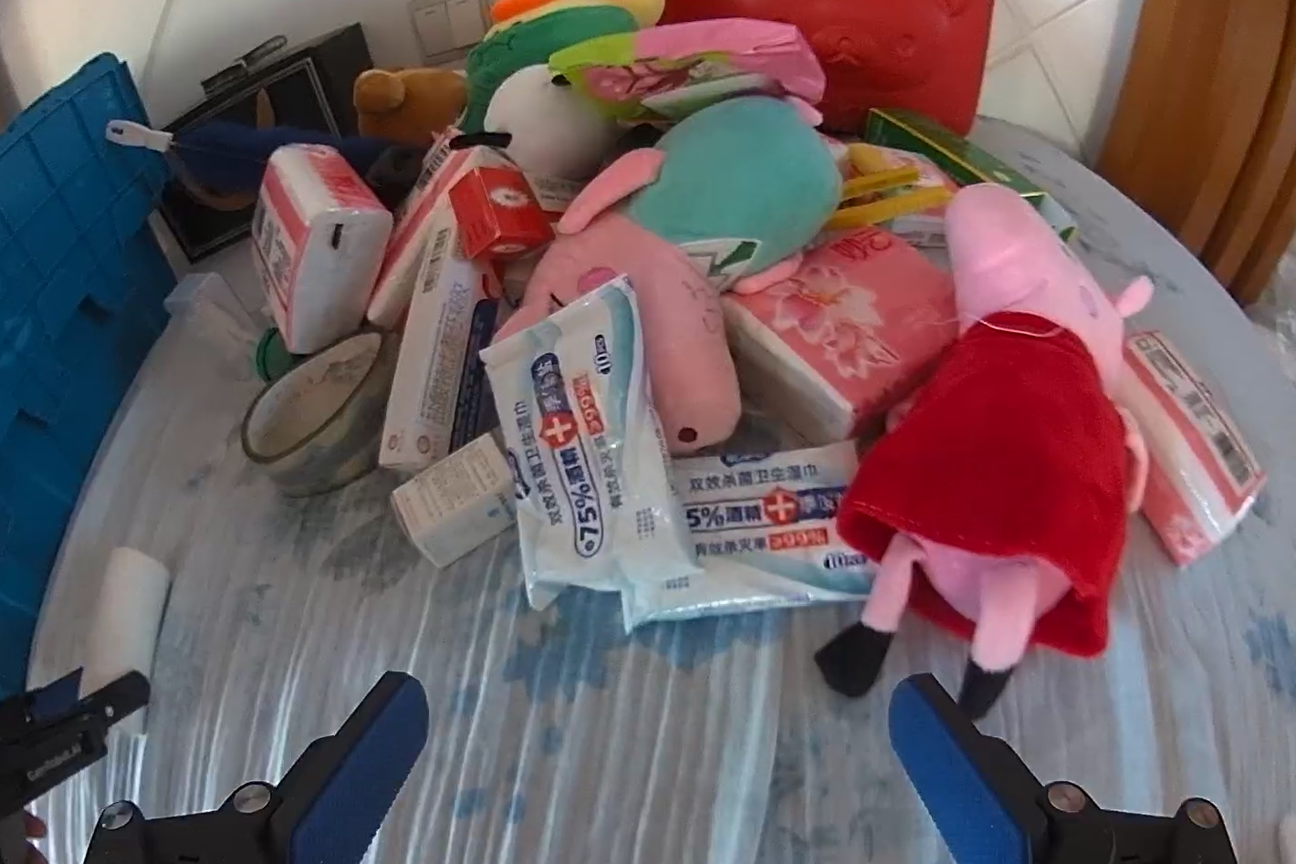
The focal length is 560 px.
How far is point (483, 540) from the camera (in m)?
0.239
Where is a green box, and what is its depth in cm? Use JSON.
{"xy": [961, 159], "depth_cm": 31.2}
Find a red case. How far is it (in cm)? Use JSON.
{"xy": [880, 52], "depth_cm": 31.7}
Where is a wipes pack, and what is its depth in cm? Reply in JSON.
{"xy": [601, 521], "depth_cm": 20.4}
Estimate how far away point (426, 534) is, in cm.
21.3
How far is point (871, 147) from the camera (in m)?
0.317
